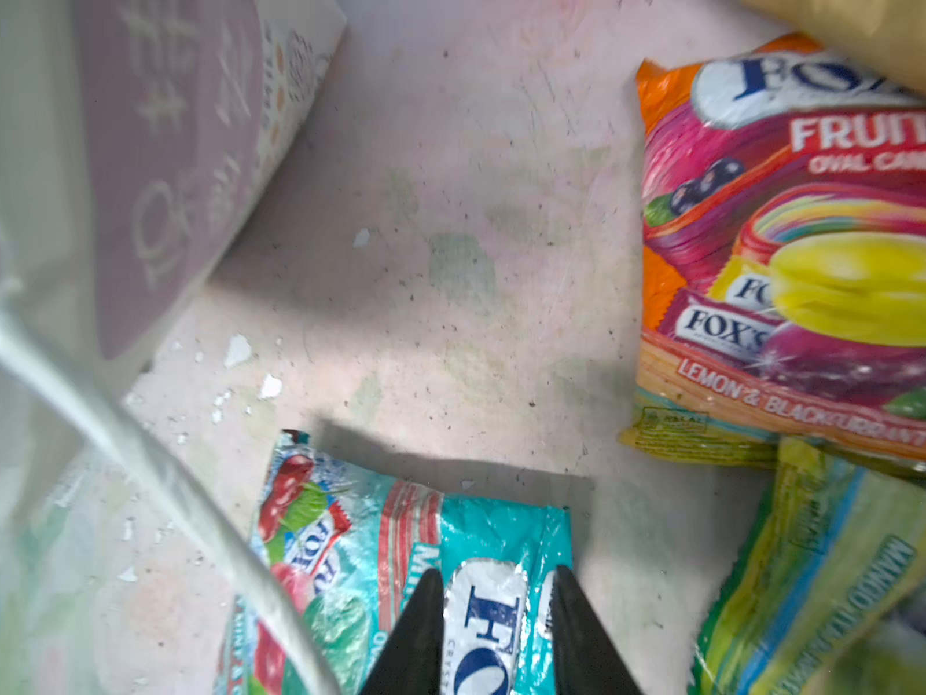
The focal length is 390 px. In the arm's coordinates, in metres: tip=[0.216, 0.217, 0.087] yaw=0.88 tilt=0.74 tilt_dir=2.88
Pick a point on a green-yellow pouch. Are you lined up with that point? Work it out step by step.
Green-yellow pouch: pixel (828, 572)
Spot straight below the gripper: (536, 542)
Offset right in the picture ~ 0.083 m
Offset up in the picture ~ -0.001 m
Picture right, in the arm's axes = (cos(yaw), sin(yaw)) = (cos(0.88), sin(0.88)) = (0.637, 0.771)
Picture up, in the arm's axes = (-sin(yaw), cos(yaw)) = (-0.771, 0.637)
Move = offset right * picture right + offset up * picture up = 0.083 * (0.637, 0.771) + (-0.001) * (-0.771, 0.637) = (0.054, 0.063) m
Target = tip + move = (0.216, 0.217) + (0.054, 0.063) = (0.270, 0.280) m
Length of the move = sqrt(0.054**2 + 0.063**2) = 0.083 m
Lined up (within 0.02 m)? 0.083 >= 0.02, so no
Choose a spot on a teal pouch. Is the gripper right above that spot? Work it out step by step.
Teal pouch: pixel (377, 572)
Spot straight below the gripper: (536, 542)
Offset right in the picture ~ -0.058 m
Offset up in the picture ~ -0.012 m
Picture right, in the arm's axes = (cos(yaw), sin(yaw)) = (cos(0.88), sin(0.88)) = (0.637, 0.771)
Picture up, in the arm's axes = (-sin(yaw), cos(yaw)) = (-0.771, 0.637)
Move = offset right * picture right + offset up * picture up = -0.058 * (0.637, 0.771) + (-0.012) * (-0.771, 0.637) = (-0.028, -0.052) m
Target = tip + move = (0.216, 0.217) + (-0.028, -0.052) = (0.188, 0.165) m
Length of the move = sqrt((-0.028)**2 + (-0.052)**2) = 0.059 m
Lined up (within 0.02 m)? 0.059 >= 0.02, so no
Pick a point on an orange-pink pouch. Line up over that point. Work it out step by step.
Orange-pink pouch: pixel (828, 241)
Spot straight below the gripper: (536, 542)
Offset right in the picture ~ 0.093 m
Offset up in the picture ~ 0.087 m
Picture right, in the arm's axes = (cos(yaw), sin(yaw)) = (cos(0.88), sin(0.88)) = (0.637, 0.771)
Picture up, in the arm's axes = (-sin(yaw), cos(yaw)) = (-0.771, 0.637)
Move = offset right * picture right + offset up * picture up = 0.093 * (0.637, 0.771) + 0.087 * (-0.771, 0.637) = (-0.008, 0.127) m
Target = tip + move = (0.216, 0.217) + (-0.008, 0.127) = (0.208, 0.344) m
Length of the move = sqrt((-0.008)**2 + 0.127**2) = 0.127 m
Lined up already (within 0.02 m)? 0.127 >= 0.02, so no
